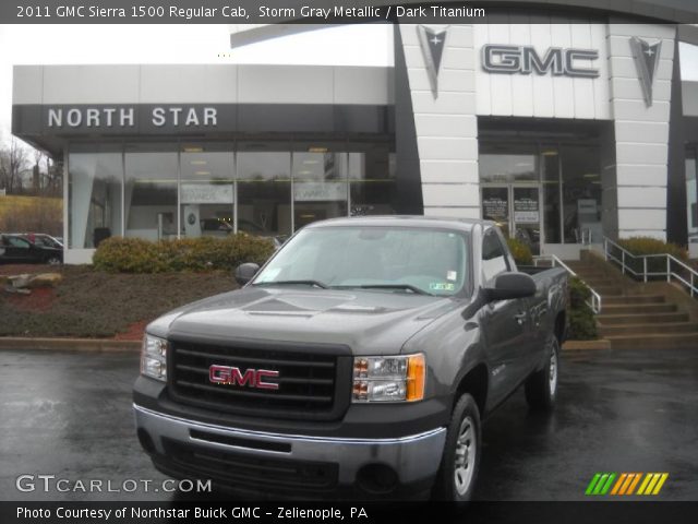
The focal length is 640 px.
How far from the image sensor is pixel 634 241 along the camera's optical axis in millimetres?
16094

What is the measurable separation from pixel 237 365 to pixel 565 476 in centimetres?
270

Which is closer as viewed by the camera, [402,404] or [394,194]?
[402,404]

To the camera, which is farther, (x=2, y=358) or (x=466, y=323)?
(x=2, y=358)

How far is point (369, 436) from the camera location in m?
3.21

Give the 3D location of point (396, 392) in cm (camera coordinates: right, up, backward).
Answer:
(25, -68, -334)

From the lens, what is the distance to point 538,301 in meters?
5.96

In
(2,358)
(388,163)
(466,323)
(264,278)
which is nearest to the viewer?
(466,323)

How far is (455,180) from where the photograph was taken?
54.2 ft

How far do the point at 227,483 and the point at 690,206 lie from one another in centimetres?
2115

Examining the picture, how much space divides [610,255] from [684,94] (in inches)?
229

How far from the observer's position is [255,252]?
51.5ft

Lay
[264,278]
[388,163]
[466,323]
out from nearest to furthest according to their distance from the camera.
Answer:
1. [466,323]
2. [264,278]
3. [388,163]

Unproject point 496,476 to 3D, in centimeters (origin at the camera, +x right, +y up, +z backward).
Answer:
(108, -156, -467)

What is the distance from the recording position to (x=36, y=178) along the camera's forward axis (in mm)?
73000

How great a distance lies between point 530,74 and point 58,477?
1554cm

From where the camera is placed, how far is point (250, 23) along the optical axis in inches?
698

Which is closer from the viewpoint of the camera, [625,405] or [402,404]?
[402,404]

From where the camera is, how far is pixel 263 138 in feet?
61.4

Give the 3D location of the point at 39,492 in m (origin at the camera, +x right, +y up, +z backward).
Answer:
(-2.03, -1.51, -4.21)

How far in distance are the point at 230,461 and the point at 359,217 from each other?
101 inches

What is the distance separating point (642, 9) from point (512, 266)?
14880 millimetres

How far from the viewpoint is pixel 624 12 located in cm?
1720
